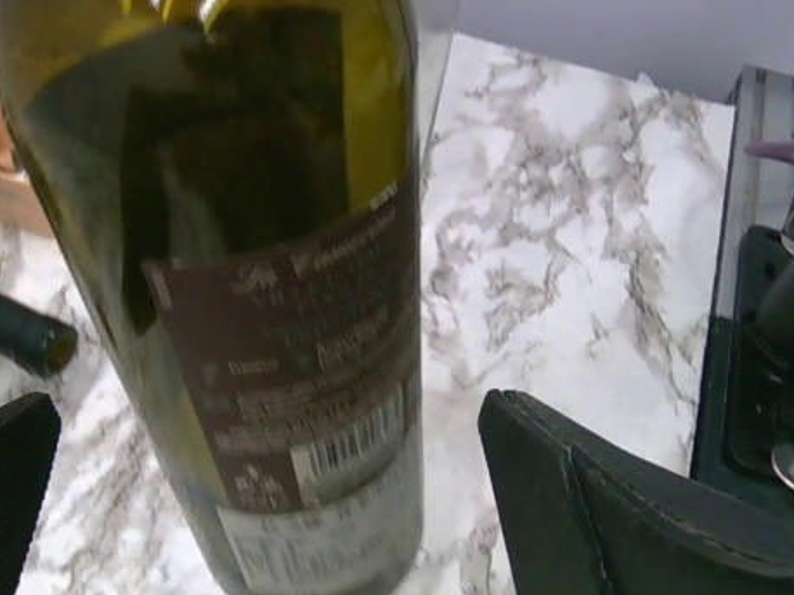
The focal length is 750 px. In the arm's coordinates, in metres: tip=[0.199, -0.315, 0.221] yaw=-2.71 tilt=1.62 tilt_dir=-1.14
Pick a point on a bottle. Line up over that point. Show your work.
Bottle: pixel (203, 26)
Going straight down, the gripper lands at: (268, 409)
Gap right in the picture: about -0.010 m
Gap up in the picture: about 0.014 m
Picture right, in the arm's axes = (cos(yaw), sin(yaw)) = (cos(-2.71), sin(-2.71)) = (-0.908, -0.418)
Picture up, in the arm's axes = (-sin(yaw), cos(yaw)) = (0.418, -0.908)
Move = gap right * picture right + gap up * picture up = -0.010 * (-0.908, -0.418) + 0.014 * (0.418, -0.908) = (0.015, -0.009) m
Target = tip + move = (0.199, -0.315) + (0.015, -0.009) = (0.214, -0.324) m
Length of the move = sqrt(0.015^2 + (-0.009)^2) = 0.017 m
Lined up to begin with (within 0.02 m)? 0.017 < 0.02, so yes
